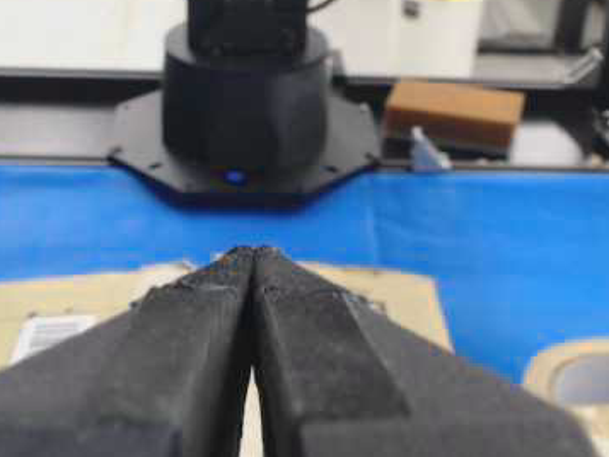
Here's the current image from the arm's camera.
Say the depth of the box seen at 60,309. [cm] The depth is 45.4 cm.
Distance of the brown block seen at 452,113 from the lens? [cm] I'd estimate 82.1 cm.
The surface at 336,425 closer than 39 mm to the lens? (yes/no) No.
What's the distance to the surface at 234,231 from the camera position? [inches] Its depth is about 27.6 in.
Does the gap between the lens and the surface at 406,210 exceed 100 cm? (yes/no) No.
